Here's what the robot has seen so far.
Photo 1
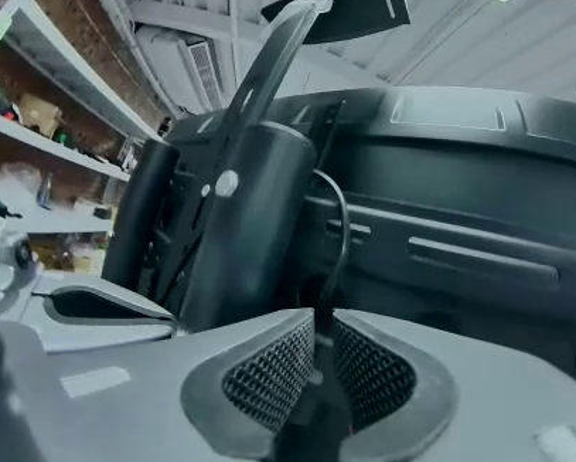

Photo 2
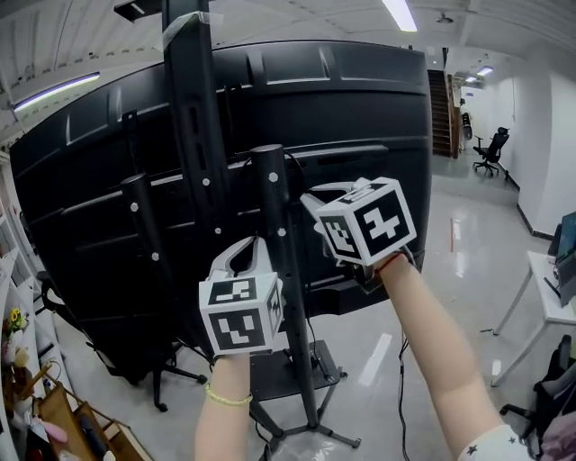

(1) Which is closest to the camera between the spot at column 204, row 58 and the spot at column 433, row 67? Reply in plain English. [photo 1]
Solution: Comparing how far the spot at column 204, row 58 and the spot at column 433, row 67 are from the camera, the nearer is the spot at column 433, row 67.
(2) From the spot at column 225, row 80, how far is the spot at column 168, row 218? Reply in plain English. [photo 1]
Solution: From the spot at column 225, row 80 to the spot at column 168, row 218 it is 2603 mm.
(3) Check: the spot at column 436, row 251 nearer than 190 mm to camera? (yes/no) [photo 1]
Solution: Yes.
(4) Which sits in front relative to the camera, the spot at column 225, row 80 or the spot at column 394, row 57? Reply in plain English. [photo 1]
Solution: Between the spot at column 225, row 80 and the spot at column 394, row 57, the one that comes first in depth is the spot at column 394, row 57.
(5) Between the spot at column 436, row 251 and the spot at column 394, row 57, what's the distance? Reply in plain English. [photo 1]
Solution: The distance of the spot at column 436, row 251 from the spot at column 394, row 57 is about 1853 mm.
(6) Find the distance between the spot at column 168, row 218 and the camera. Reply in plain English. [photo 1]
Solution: The distance between the lens and the spot at column 168, row 218 is 258 mm.
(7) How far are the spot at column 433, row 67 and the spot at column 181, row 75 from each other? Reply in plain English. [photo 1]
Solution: The segment joining the spot at column 433, row 67 and the spot at column 181, row 75 has a length of 2336 mm.
